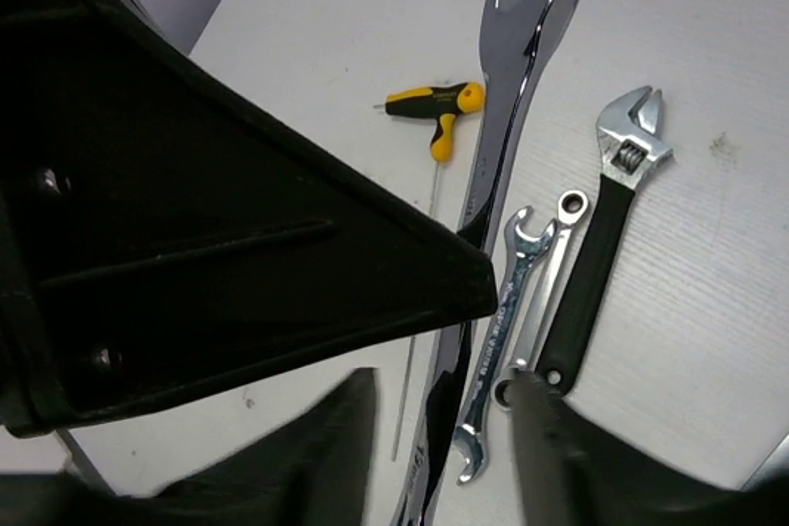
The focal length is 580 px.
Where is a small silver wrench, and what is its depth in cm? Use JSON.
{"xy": [572, 203], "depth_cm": 35.4}
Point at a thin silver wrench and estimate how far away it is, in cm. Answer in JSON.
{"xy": [523, 28], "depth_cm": 12.4}
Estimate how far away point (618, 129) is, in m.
0.340
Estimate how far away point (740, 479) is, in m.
0.284
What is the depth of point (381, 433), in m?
0.376
